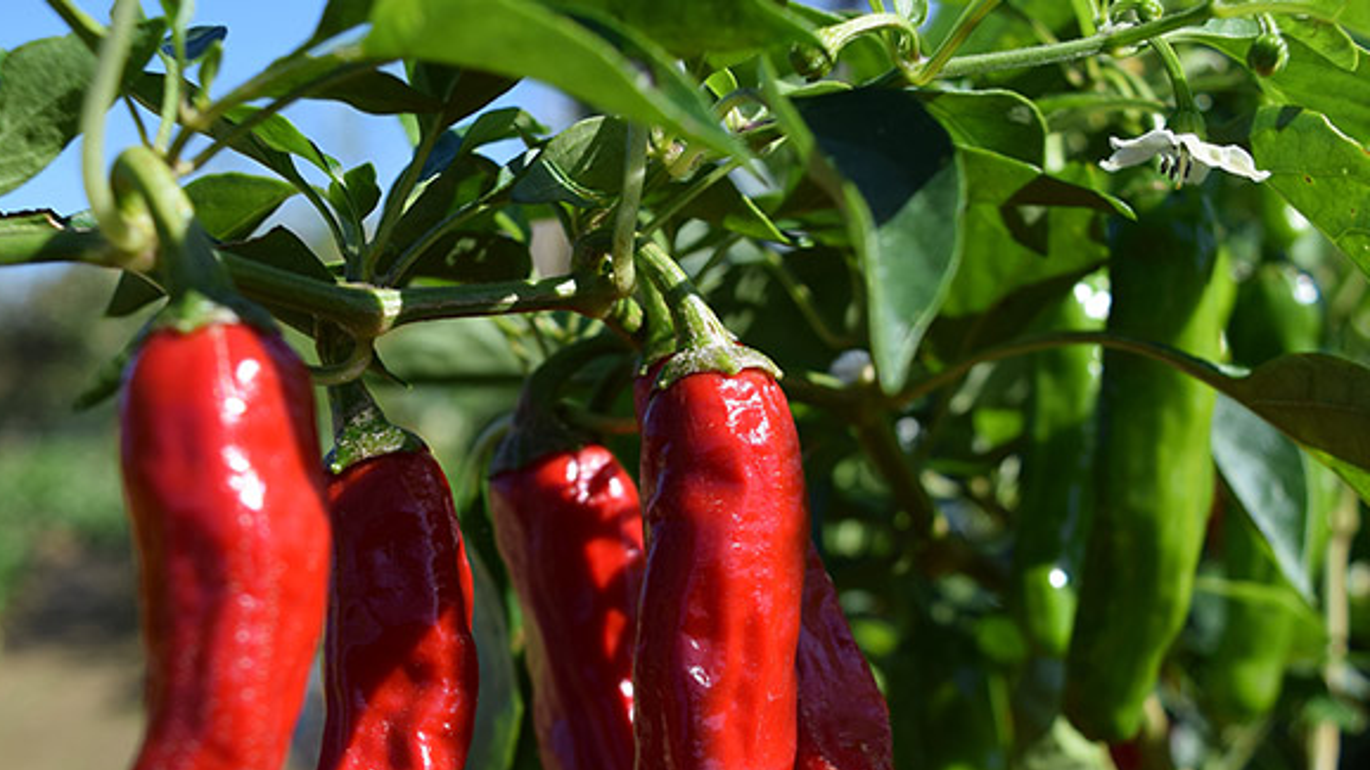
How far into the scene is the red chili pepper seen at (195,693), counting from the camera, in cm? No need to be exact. about 24 cm
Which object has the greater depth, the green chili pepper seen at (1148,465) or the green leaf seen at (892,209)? the green chili pepper
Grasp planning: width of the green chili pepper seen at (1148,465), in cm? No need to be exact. about 2 cm
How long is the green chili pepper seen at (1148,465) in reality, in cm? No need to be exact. about 9 cm
